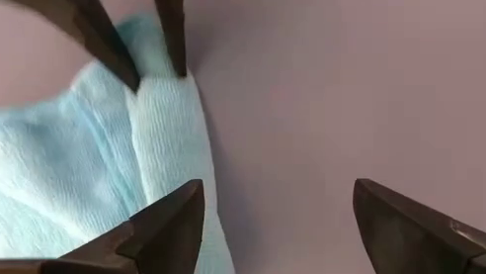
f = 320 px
**Question:** In gripper-forward terms, how far away is the cloth at (55,165) from the tips, in mm?
**Answer:** 61 mm

**Question:** Operator check: the cloth at (55,165) left or right of TCP?
**Answer:** left

